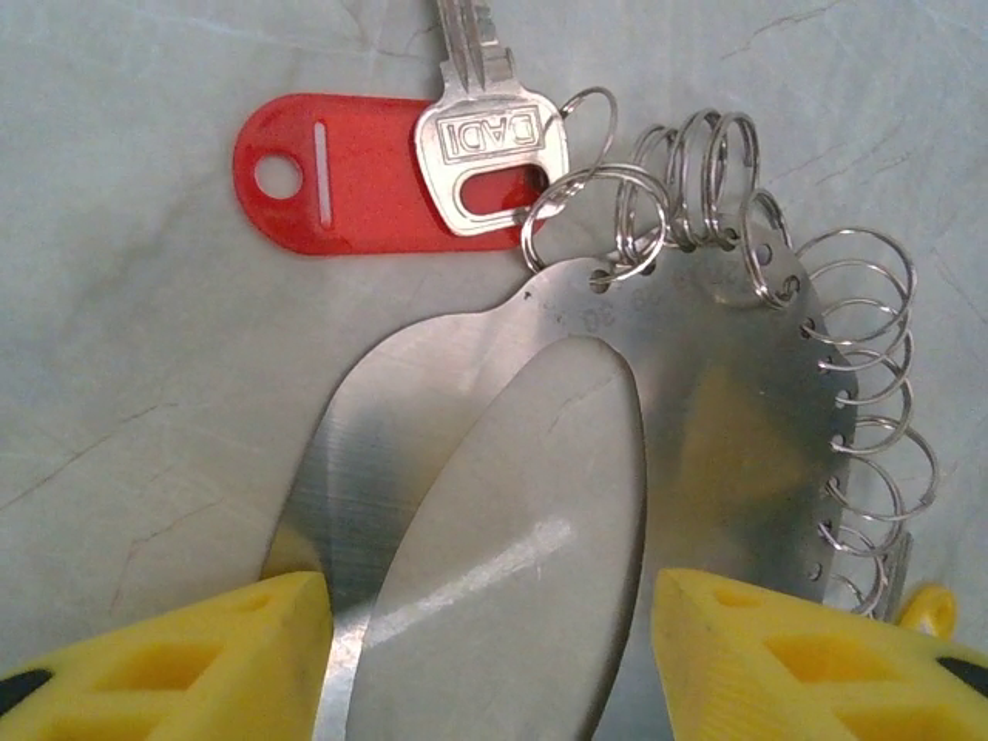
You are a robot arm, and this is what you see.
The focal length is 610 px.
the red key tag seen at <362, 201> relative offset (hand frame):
left 1.8 cm, up 5.6 cm and forward 2.1 cm
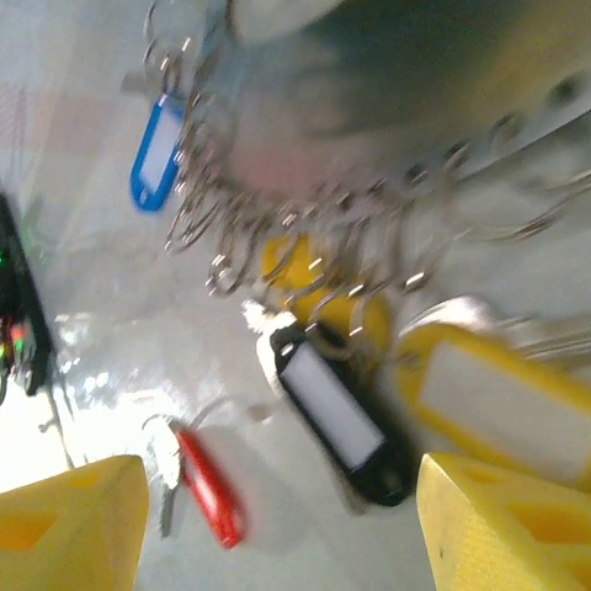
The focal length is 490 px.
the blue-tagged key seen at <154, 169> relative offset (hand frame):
left 4.8 cm, up 3.4 cm and forward 12.2 cm
